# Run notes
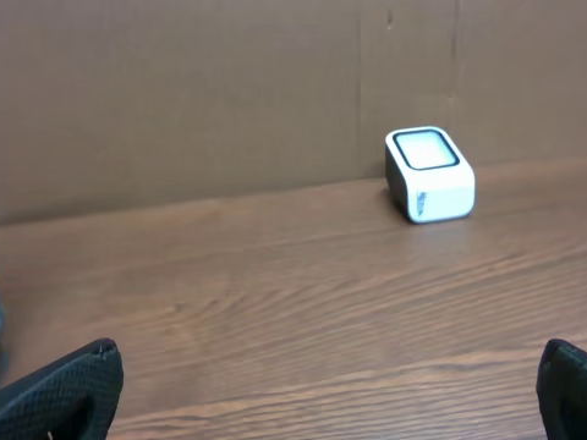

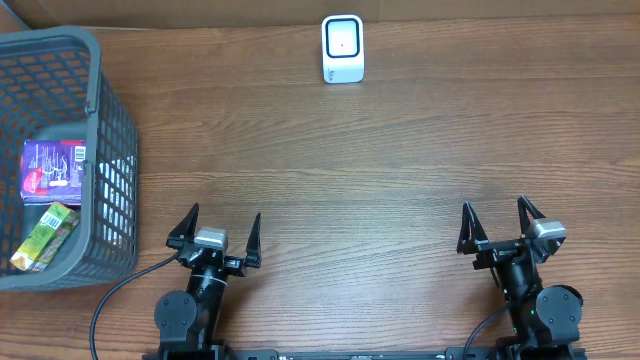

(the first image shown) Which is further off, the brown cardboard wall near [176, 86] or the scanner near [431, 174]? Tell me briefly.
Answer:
The brown cardboard wall is further away.
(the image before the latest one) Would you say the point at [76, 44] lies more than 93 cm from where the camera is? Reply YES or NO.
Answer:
NO
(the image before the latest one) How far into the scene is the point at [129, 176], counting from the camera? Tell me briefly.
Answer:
It's roughly 62.9 cm from the lens.
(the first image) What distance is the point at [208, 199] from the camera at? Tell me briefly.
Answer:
I'd say 63.4 cm.
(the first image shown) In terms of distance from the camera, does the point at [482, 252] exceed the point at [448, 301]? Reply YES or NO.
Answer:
YES
